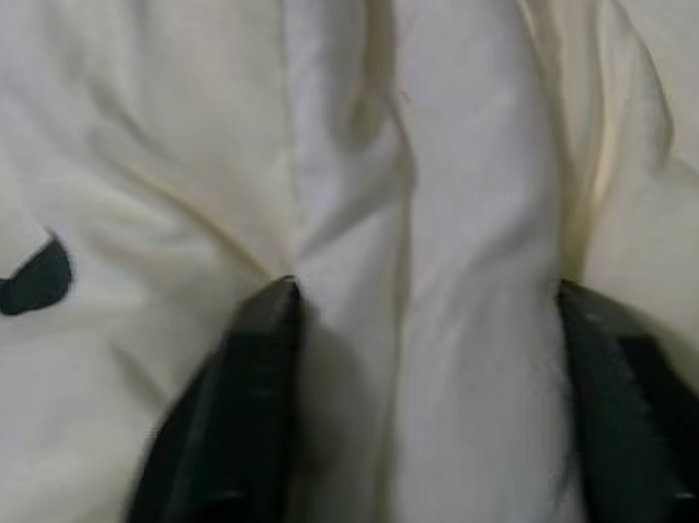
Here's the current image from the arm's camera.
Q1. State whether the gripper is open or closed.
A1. Open, with its fingers apart.

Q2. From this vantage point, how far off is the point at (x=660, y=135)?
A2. It's roughly 105 mm from the lens.

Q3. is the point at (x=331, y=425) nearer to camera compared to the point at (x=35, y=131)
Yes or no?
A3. Yes

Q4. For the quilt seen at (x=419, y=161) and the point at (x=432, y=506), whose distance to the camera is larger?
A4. Looks like the quilt seen at (x=419, y=161).

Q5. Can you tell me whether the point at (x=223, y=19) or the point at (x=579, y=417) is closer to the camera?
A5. That would be the point at (x=579, y=417).

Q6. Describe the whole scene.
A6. Creased white and cream fabric fills the view, with soft folds running down the middle and a small dark patch near the left edge. Two black gripper fingers come up from the bottom, one on the left and one on the right. The image is somewhat blurry and dimly lit.

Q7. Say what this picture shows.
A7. A close-up of wrinkled, off-white fabric with two dark gripper fingers reaching in from the bottom.

